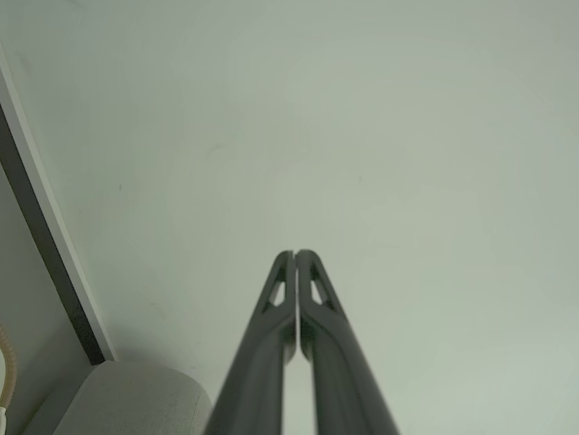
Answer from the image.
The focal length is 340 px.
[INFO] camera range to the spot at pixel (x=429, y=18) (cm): 46.7
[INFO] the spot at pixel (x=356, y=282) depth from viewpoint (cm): 68.8
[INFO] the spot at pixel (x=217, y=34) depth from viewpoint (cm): 48.1
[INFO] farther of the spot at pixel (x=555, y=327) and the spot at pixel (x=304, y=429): spot at pixel (x=304, y=429)
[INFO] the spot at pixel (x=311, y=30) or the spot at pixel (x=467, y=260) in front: spot at pixel (x=311, y=30)
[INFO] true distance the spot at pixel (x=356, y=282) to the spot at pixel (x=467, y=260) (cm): 22.0
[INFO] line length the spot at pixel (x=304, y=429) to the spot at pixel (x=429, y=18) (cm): 98.9
